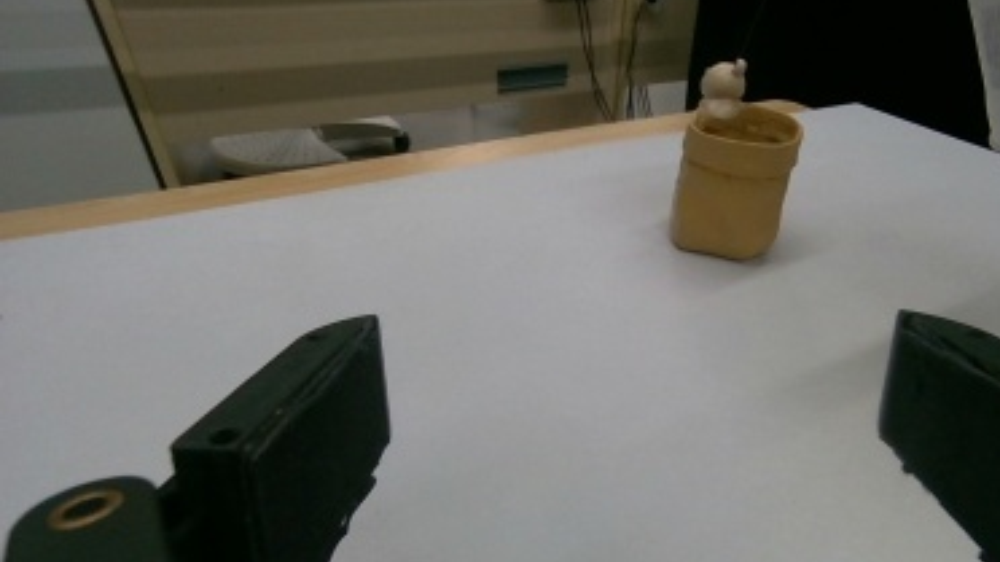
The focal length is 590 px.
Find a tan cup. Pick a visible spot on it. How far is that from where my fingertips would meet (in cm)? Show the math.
Where the fingertips would meet: at (620, 345), depth ≈ 11.4 cm
Tan cup: at (743, 151), depth ≈ 31.5 cm
Ahead = object depth − fingertip depth = 31.5 − 11.4 = 20.1 cm
Right of the fingertips ≈ 8.4 cm
Down from the fingertips ≈ -9.1 cm
Total distance = √(ahead² + right² + down²) = √(20.1² + 8.4² + (-9.1)²) = 23.6 cm
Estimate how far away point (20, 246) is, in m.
0.328
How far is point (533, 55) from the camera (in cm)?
149.2
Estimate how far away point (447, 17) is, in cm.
134.2
